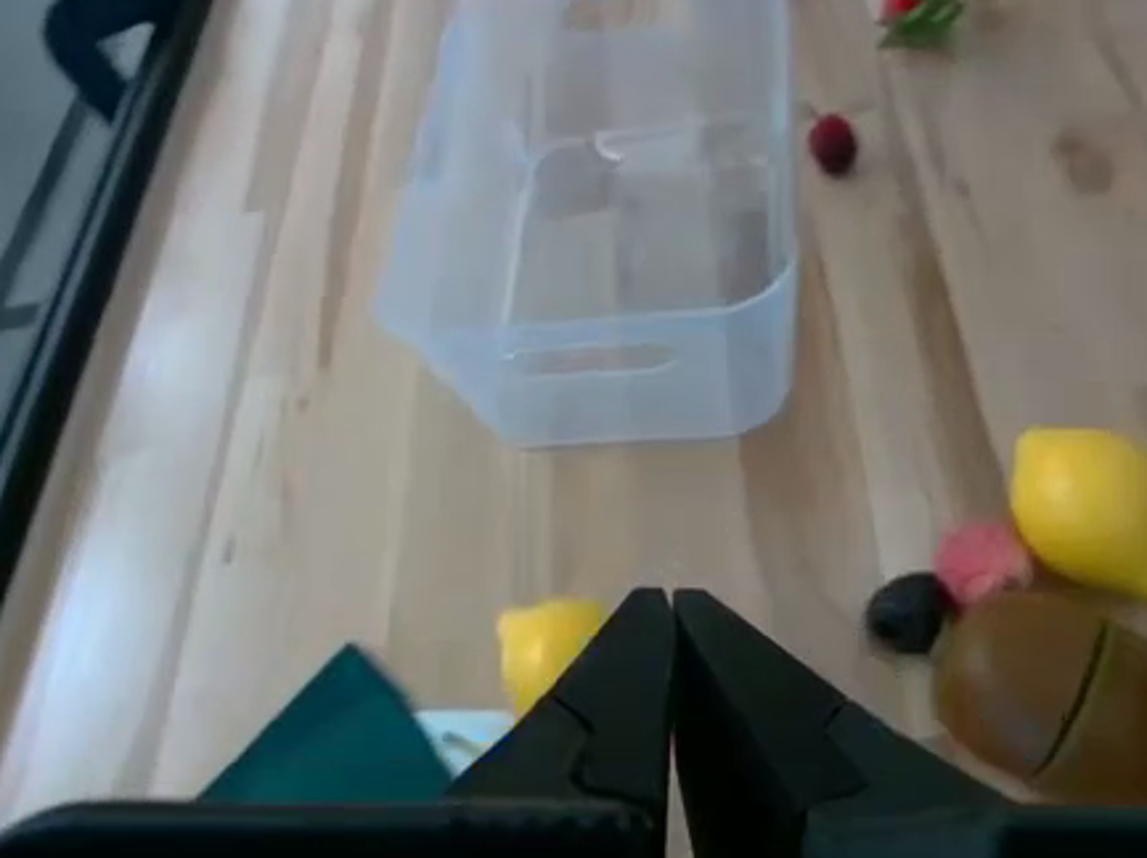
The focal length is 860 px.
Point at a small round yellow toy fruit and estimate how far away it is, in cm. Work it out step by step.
Pixel: (1095, 493)
Opposite edges: (1087, 584), (1124, 438)
Apparent size = sqrt((1124 - 1087)**2 + (584 - 438)**2) = 151 px
Actual size ~ 4.5 cm
Distance = focal length * actual size / apparent size = 860 * 4.5 / 151 = 25.6 cm
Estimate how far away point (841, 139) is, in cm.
36.7
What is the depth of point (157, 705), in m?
0.33
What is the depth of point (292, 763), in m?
0.30
